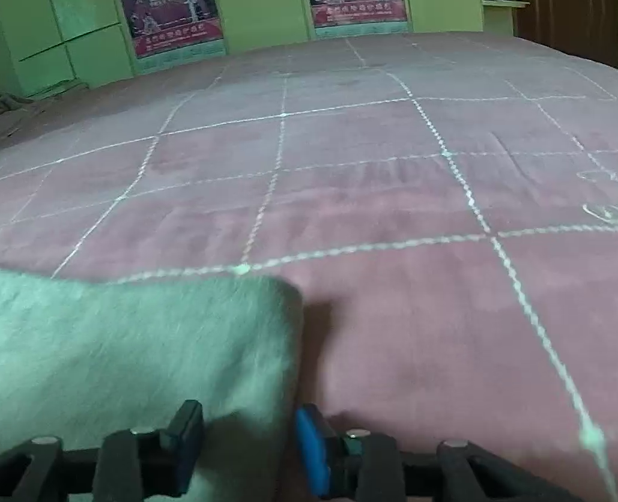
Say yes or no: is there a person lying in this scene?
No
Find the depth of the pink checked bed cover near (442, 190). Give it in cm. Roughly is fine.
31 cm
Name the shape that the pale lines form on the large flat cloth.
Squares in a grid
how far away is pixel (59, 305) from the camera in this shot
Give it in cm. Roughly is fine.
23 cm
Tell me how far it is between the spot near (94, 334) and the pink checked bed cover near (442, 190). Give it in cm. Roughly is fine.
24 cm
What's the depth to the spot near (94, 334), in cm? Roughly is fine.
20 cm
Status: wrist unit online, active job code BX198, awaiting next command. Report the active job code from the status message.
BX198
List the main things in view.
Pink bed cover, green cloth, gripper jaws, posters, green wall
